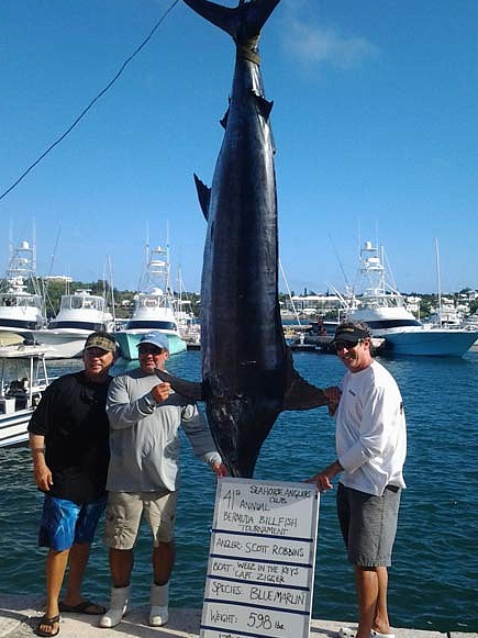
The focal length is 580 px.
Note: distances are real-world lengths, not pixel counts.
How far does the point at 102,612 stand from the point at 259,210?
202 centimetres

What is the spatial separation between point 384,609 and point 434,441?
962cm

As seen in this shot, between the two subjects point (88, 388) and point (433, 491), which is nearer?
point (88, 388)

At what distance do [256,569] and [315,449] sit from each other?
8.50 metres

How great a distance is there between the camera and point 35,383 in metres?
11.8

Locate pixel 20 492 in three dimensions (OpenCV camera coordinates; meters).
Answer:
(-2.99, 2.38, 8.03)

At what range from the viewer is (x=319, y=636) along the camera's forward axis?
8.34 feet

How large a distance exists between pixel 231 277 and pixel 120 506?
3.74 feet

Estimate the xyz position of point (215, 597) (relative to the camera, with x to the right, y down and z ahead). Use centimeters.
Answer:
(-10, 117, 245)

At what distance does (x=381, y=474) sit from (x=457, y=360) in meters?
32.8

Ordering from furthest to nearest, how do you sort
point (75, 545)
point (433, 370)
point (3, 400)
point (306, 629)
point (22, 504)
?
point (433, 370) > point (3, 400) > point (22, 504) > point (75, 545) > point (306, 629)

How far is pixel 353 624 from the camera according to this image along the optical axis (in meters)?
2.67

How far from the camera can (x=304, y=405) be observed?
8.38 ft

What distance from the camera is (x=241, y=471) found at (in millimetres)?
2586

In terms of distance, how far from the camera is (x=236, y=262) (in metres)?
2.52

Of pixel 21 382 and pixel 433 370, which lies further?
pixel 433 370

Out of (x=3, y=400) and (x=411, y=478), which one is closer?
(x=411, y=478)

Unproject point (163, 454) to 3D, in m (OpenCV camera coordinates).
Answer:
(-0.34, 0.60, 2.61)

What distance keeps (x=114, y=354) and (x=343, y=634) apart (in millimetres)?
1640

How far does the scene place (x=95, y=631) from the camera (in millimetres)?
2549

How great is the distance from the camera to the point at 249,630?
237 cm

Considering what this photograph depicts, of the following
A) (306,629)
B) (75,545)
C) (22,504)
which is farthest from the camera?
(22,504)

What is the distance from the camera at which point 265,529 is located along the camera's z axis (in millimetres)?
2474
